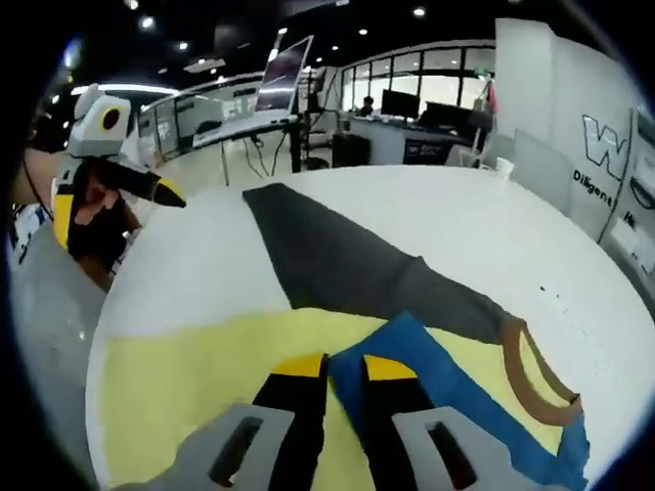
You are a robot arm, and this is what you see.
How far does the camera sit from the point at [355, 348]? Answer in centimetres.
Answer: The camera is 15 cm from the point at [355, 348].
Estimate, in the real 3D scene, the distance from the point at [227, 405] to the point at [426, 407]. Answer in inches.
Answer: Estimated: 5 in.
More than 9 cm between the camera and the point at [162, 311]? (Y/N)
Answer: Y.
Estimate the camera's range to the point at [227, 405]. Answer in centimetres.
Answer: Roughly 11 cm from the viewpoint.
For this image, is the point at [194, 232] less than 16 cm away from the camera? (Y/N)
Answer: N.
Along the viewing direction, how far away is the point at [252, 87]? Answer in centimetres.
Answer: Close to 421 cm.
